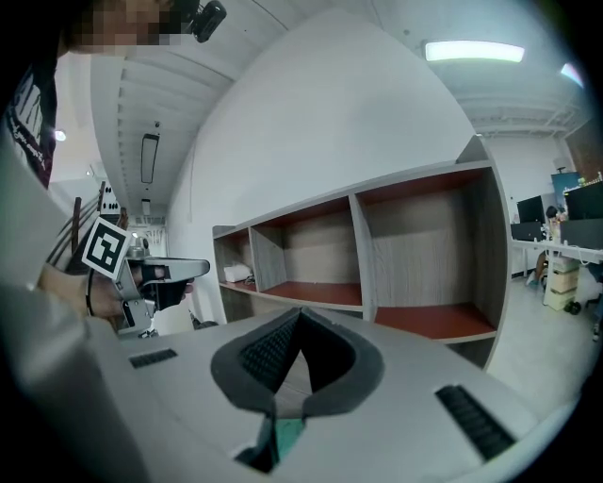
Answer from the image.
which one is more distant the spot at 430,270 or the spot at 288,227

the spot at 288,227

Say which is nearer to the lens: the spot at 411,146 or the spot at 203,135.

the spot at 411,146

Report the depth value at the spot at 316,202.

11.1 inches

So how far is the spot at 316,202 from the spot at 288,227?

9.0 inches

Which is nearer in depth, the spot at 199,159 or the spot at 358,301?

the spot at 358,301

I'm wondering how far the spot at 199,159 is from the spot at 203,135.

12.3 inches

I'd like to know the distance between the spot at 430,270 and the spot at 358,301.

7.5 inches

